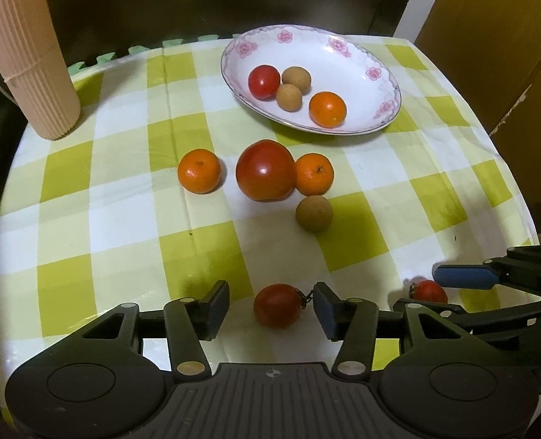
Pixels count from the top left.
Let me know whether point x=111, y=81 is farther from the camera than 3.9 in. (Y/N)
Y
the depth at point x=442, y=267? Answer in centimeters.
Close to 17.8 cm.
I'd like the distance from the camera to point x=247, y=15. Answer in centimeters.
It's 27.6 cm away.
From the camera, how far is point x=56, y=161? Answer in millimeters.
Somewhere near 193 mm.
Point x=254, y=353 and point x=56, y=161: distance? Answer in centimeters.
It's about 23.8 cm.
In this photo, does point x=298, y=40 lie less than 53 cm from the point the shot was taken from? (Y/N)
Y
